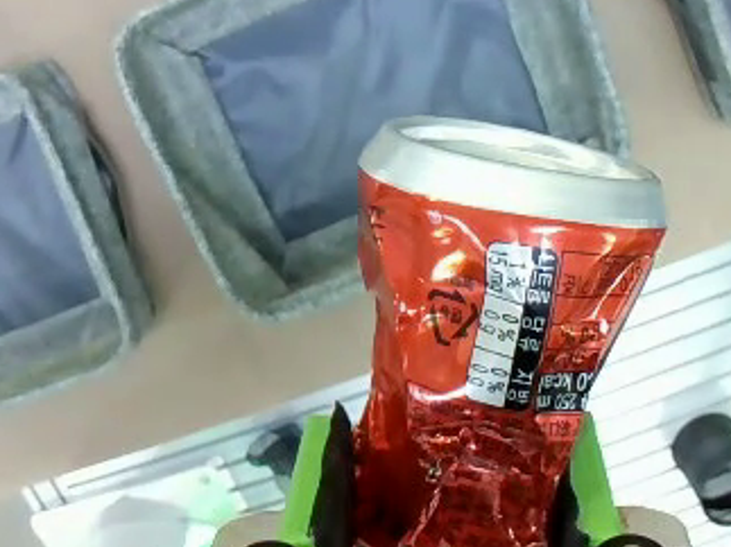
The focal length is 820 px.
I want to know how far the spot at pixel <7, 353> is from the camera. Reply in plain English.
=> Roughly 63.6 cm.
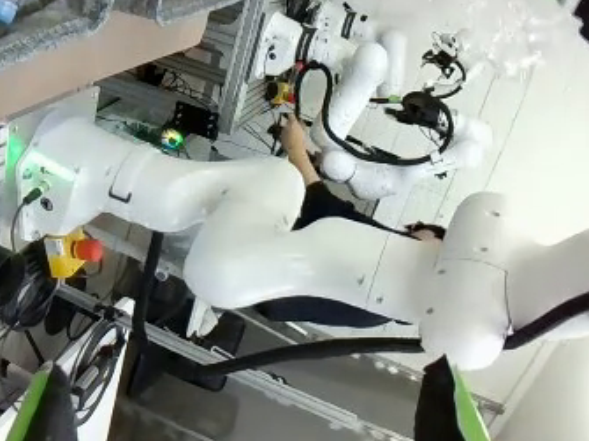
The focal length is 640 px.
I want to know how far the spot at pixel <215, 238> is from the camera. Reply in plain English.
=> Roughly 83.0 cm.
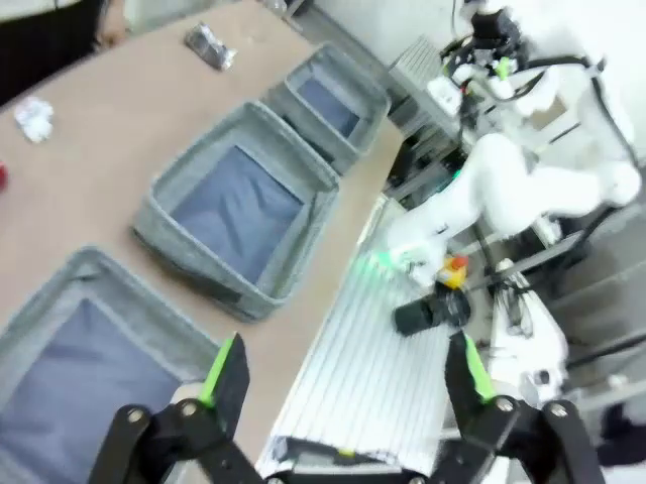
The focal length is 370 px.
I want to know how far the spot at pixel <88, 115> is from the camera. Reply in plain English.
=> Roughly 44.3 cm.
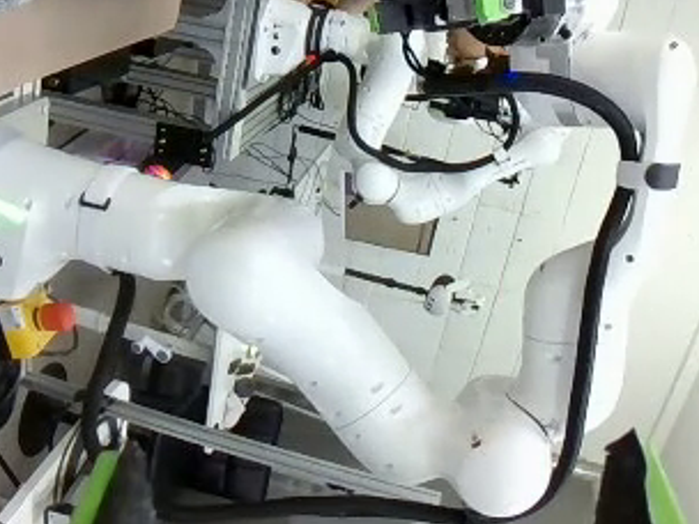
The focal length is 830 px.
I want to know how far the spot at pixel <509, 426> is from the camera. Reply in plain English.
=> Roughly 79.8 cm.
